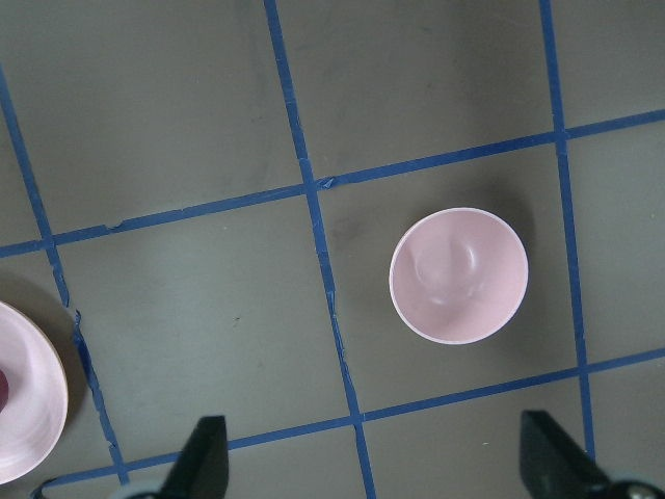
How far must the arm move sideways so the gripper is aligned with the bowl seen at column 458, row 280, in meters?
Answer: Right 0.104 meters.
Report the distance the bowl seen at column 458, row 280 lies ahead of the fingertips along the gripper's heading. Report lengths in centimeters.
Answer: 30.2 centimeters.
